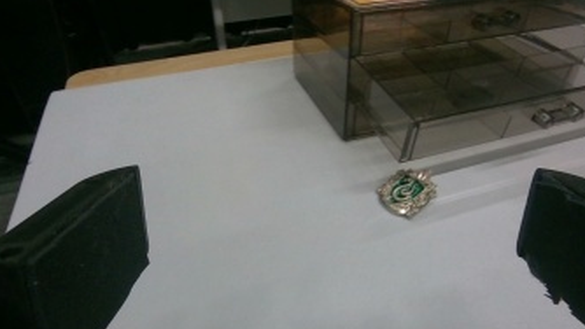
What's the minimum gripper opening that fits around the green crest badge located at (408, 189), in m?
0.038m.
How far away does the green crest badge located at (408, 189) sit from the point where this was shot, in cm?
25.4cm.
